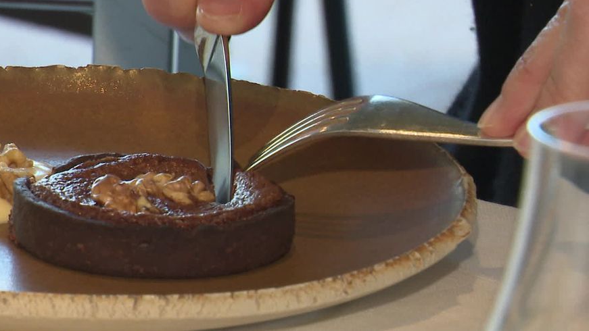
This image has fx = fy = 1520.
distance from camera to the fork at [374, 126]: 0.478 m
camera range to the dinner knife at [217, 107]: 0.510 m
